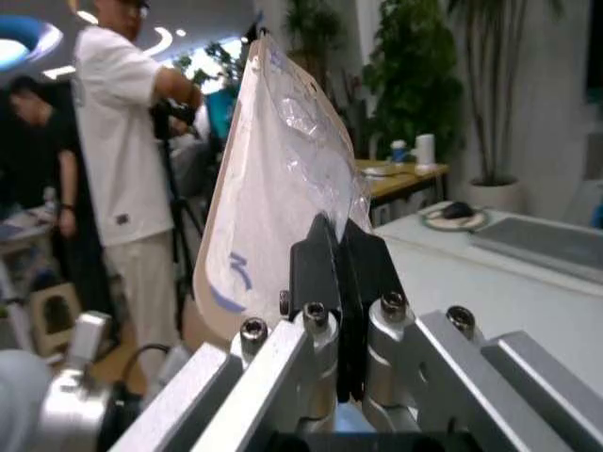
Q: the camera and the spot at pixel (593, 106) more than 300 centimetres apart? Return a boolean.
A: False
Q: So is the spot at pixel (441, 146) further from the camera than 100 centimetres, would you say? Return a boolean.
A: True
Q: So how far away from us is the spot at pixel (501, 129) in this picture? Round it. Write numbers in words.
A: Two hundred thirty-one centimetres
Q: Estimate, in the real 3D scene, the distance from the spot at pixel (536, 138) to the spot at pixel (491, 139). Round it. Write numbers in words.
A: Twenty-nine centimetres
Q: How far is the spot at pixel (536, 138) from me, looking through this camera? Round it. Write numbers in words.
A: Two hundred fifteen centimetres
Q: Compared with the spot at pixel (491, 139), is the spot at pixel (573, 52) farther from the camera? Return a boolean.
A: False
